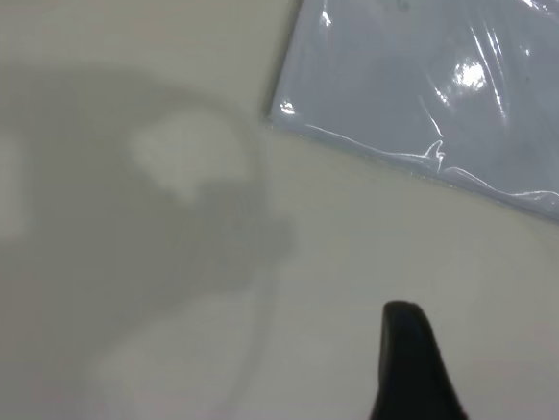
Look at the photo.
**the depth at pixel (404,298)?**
349 mm

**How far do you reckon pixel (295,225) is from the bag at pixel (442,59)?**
126 mm

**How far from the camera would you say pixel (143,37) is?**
291 mm

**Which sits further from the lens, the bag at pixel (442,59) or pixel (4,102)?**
the bag at pixel (442,59)

